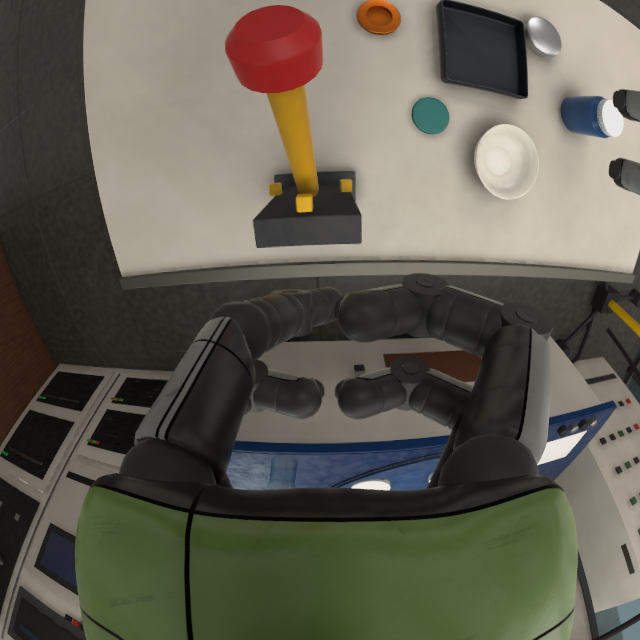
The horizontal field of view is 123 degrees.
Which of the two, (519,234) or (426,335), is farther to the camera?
(519,234)

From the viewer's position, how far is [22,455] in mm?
1111

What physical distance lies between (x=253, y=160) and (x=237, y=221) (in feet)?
0.423

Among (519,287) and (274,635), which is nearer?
(274,635)

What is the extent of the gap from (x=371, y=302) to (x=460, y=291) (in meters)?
0.029

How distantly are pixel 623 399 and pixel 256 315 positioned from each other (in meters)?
2.724

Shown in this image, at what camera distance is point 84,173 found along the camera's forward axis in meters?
1.135

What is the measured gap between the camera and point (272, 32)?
9.4cm

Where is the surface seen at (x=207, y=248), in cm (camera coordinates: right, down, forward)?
(-24.2, -15.4, 59.9)

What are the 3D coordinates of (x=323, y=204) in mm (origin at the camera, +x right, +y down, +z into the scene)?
(4, -145, 356)

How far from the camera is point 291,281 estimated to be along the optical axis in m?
1.505

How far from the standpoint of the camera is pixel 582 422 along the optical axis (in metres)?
0.951

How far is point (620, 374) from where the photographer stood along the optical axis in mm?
1917

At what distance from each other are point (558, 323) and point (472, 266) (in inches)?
65.37

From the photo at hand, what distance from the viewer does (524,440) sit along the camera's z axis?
41 millimetres

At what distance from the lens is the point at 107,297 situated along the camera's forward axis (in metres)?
1.572

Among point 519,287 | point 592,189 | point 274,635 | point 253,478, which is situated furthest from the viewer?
point 519,287

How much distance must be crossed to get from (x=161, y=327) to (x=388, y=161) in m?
1.671

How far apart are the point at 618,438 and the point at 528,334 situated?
2317 mm

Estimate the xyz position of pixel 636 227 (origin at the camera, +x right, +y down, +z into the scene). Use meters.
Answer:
(0.929, -0.272, 0.489)

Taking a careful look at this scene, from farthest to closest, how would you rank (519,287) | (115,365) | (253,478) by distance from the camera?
(115,365) > (519,287) > (253,478)

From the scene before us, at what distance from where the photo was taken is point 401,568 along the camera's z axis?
23 mm

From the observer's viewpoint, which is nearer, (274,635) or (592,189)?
(274,635)
